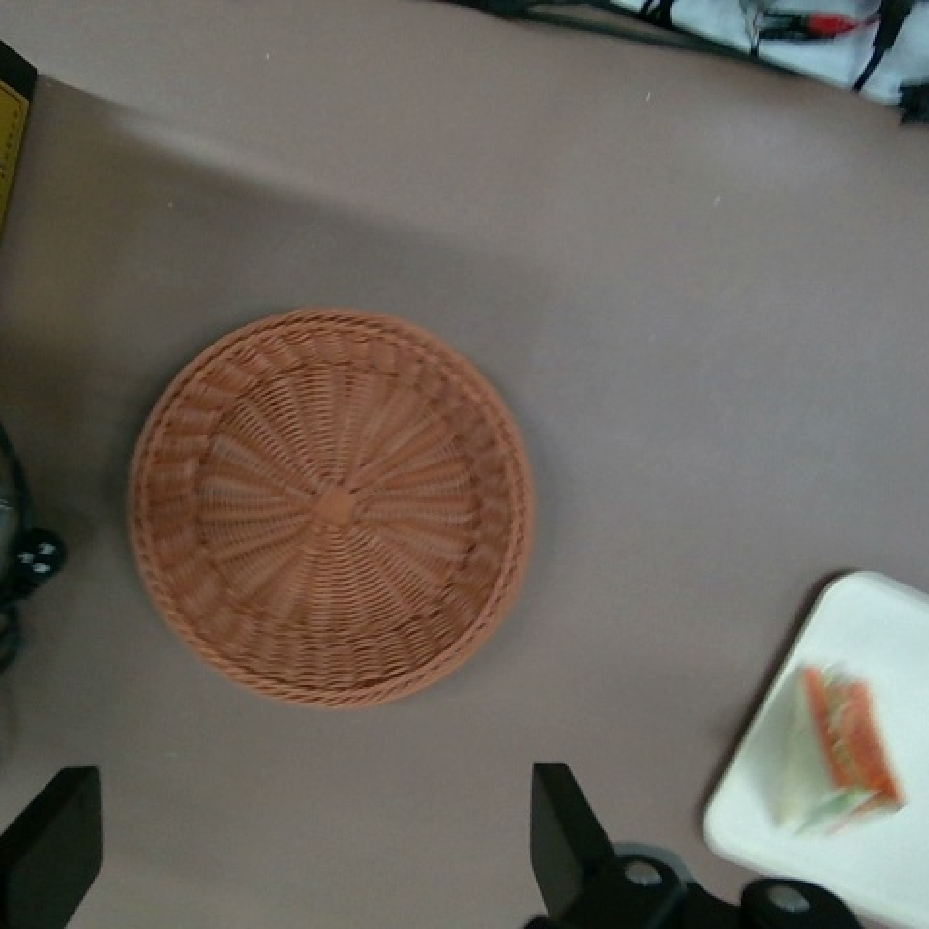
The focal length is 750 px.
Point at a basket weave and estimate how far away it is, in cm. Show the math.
Position in the image: (331, 479)
Opposite edges: (132, 508), (533, 508)
Size in the image = 533 - 132 = 401 px
True size ≈ 29.0 cm
Depth = focal length * true size / size in the image = 750 * 29.0 / 401 = 54.2 cm
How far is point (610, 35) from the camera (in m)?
0.55
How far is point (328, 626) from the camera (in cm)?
59.1
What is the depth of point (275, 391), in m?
0.57
